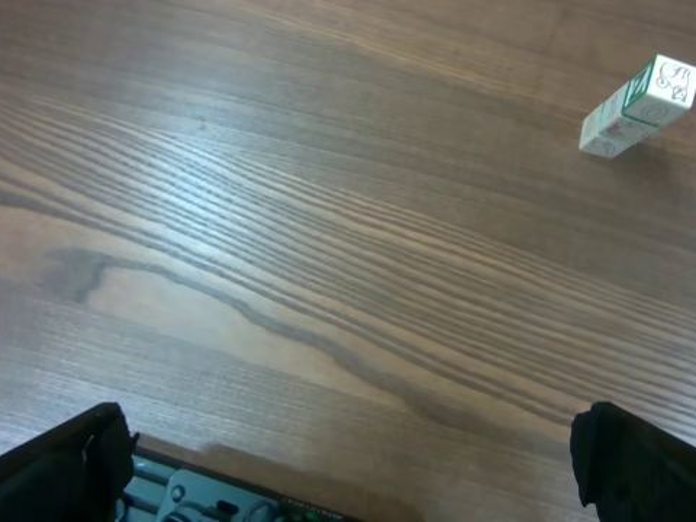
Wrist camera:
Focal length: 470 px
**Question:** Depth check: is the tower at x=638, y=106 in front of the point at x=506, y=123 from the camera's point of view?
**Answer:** Yes.

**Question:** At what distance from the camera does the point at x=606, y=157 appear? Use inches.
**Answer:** 15.1 inches.

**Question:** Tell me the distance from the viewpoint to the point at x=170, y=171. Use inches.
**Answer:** 15.2 inches.

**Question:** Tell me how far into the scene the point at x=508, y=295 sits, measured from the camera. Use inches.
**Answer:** 14.4 inches.

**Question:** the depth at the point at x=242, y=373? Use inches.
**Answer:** 14.1 inches.

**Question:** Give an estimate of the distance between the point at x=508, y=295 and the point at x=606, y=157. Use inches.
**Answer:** 5.7 inches.

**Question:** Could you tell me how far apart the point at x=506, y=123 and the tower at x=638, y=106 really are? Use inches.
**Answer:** 4.0 inches.

